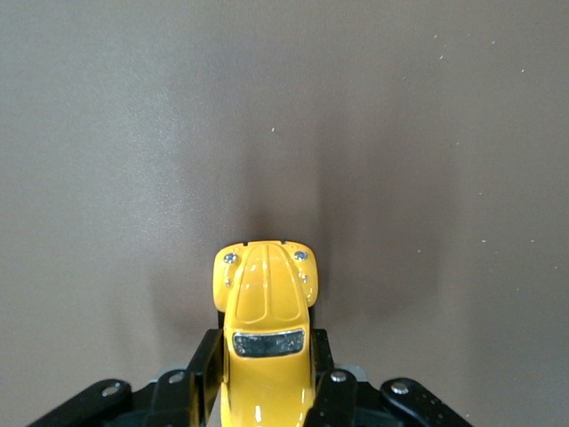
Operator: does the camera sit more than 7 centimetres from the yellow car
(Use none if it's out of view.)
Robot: Yes
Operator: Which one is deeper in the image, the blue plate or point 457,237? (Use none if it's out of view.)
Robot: none
